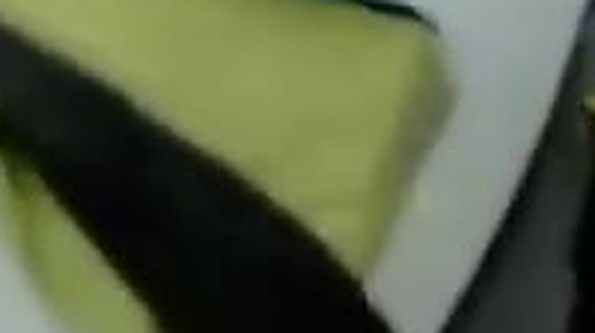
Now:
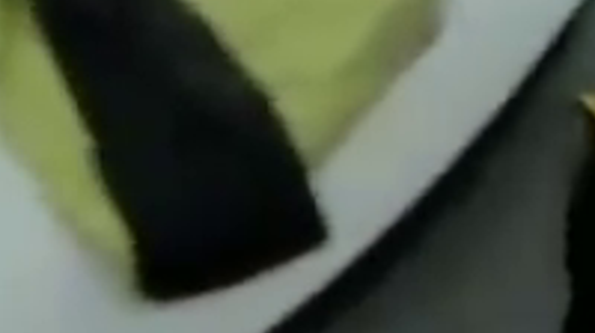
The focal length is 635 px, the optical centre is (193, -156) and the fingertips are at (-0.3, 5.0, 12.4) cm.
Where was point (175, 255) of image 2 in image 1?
out of view
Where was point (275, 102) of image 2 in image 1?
[312, 228]
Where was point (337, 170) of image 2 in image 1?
[388, 274]
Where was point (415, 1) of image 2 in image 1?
[421, 89]
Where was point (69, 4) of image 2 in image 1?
[83, 177]
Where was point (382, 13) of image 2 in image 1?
[395, 113]
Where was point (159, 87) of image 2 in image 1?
[196, 246]
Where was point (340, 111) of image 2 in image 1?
[376, 220]
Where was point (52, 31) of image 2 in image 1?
[75, 210]
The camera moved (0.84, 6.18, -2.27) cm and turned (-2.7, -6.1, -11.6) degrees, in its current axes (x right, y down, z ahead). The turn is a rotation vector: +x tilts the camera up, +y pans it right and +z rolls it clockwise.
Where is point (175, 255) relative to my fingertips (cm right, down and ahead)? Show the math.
Same point in image 1: out of view, so can't triangulate
Depth ≈ 22.0 cm
Right of the camera ≈ -0.7 cm
Down from the camera ≈ 16.9 cm
Offset = (right, down, depth) − fingertips = (-0.7, 16.9, 22.0) − (-0.3, 5.0, 12.4) = (-0.4, 11.9, 9.6) cm
Would closing now pinch that exact spot? no
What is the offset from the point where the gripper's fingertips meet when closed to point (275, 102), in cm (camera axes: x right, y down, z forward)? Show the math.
Same point in image 1: (312, 228)
Lens distortion: too large to triangulate
Depth ≈ 29.7 cm
Right of the camera ≈ 4.1 cm
Down from the camera ≈ 12.9 cm
Offset = (right, down, depth) − fingertips = (4.1, 12.9, 29.7) − (-0.3, 5.0, 12.4) = (4.4, 7.9, 17.3) cm
Would closing now pinch that exact spot? no
